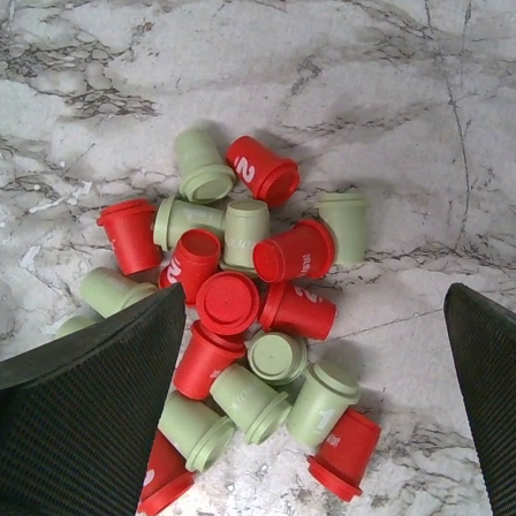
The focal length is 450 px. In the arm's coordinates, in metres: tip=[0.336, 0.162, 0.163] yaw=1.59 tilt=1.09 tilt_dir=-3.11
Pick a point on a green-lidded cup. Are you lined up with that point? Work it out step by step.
Green-lidded cup: at (199, 434)
Spot straight below the gripper: (320, 319)
Error right in the picture ≈ -0.068 m
Error up in the picture ≈ -0.065 m
Picture right, in the arm's axes = (cos(yaw), sin(yaw)) = (cos(1.59), sin(1.59)) = (-0.019, 1.000)
Picture up, in the arm's axes = (-sin(yaw), cos(yaw)) = (-1.000, -0.019)
Move = error right · picture right + error up · picture up = -0.068 · (-0.019, 1.000) + (-0.065) · (-1.000, -0.019) = (0.066, -0.067) m
New position = tip + move = (0.336, 0.162) + (0.066, -0.067) = (0.402, 0.095) m
Distance to move = √(0.066² + (-0.067)²) = 0.094 m
Lined up (within 0.02 m)? 0.094 ≥ 0.02, so no
